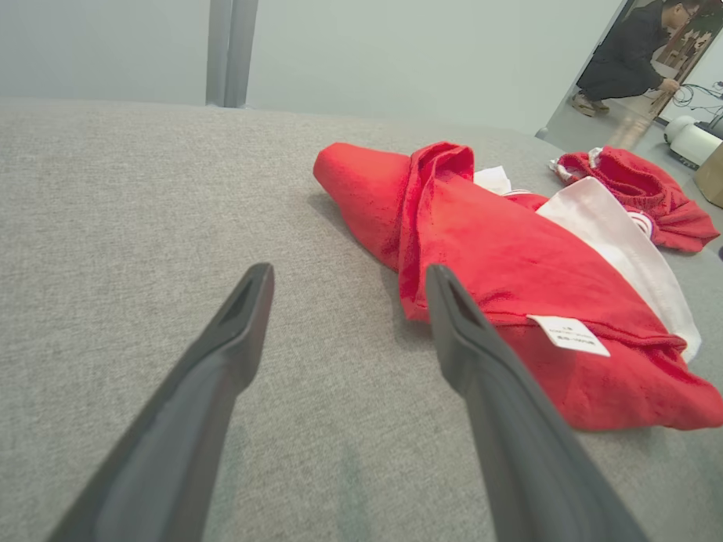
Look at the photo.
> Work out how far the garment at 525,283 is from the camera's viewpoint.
about 8.0 inches
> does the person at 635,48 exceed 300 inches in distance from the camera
nope
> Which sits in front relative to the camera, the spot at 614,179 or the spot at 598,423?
the spot at 598,423
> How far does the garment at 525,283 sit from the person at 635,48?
about 137.7 inches
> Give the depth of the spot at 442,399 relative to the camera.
about 7.3 inches
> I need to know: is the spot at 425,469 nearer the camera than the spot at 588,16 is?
yep
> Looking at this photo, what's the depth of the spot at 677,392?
about 7.5 inches
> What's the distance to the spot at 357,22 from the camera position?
about 26.3 inches
